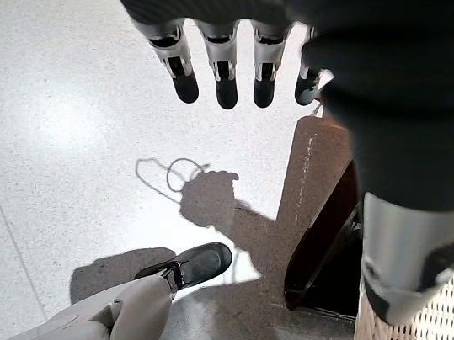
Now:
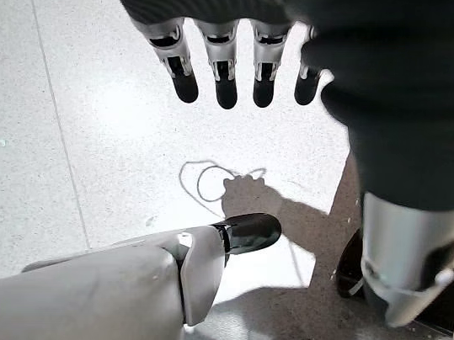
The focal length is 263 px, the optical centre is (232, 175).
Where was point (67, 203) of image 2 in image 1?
[10, 262]
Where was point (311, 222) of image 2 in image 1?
[258, 243]
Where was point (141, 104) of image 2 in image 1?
[79, 148]
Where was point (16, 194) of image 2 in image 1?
out of view
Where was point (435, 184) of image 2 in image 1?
on the gripper
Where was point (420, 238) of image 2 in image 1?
on the gripper
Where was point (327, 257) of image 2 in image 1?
[274, 272]
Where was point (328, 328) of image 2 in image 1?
[281, 336]
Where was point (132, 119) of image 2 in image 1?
[70, 164]
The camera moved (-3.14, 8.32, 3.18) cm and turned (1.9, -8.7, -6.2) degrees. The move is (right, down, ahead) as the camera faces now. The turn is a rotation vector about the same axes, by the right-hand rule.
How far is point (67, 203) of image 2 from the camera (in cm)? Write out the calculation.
Match in image 1: (10, 262)
Lens distortion: small
Without the rotation = (10, 262) rotated by (-1.9, 8.7, 6.2) degrees = (62, 242)
Parallax in y = 242 - 203 = 39 px
Pixels from centre = 242 - 175 = 67 px
Depth = (focal length · move down - pixels from centre · move ahead) / parallax = (263 · 8.32 - 67 · 3.18) / 39 = (2188.16 - 213.06) / 39 = 1975.1 / 39 = 50.6 cm
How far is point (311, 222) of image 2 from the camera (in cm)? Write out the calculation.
Match in image 1: (258, 243)
Lens distortion: small
Without the rotation = (258, 243) rotated by (-1.9, 8.7, 6.2) degrees = (291, 259)
Parallax in y = 259 - 222 = 37 px
Pixels from centre = 259 - 175 = 84 px
Depth = (focal length · move down - pixels from centre · move ahead) / parallax = (263 · 8.32 - 84 · 3.18) / 37 = (2188.16 - 267.12) / 37 = 1921.04 / 37 = 51.9 cm
